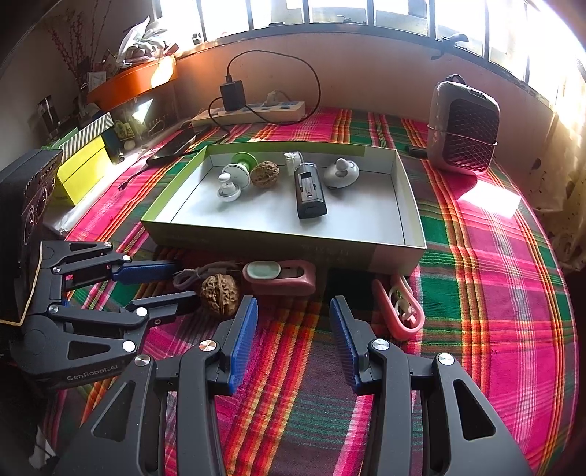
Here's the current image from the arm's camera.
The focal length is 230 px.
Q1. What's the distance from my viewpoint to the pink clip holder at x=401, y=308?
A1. 5.3 inches

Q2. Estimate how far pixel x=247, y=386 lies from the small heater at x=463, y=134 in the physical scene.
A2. 14.0 inches

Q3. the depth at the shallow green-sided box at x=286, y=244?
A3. 6.2 inches

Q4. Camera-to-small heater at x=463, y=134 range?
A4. 8.0 inches

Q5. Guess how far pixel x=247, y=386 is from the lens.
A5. 4.7 inches

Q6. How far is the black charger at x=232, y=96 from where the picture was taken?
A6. 15.5 inches

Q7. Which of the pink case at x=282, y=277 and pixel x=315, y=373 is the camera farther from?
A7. the pink case at x=282, y=277

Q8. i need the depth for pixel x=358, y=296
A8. 6.1 inches

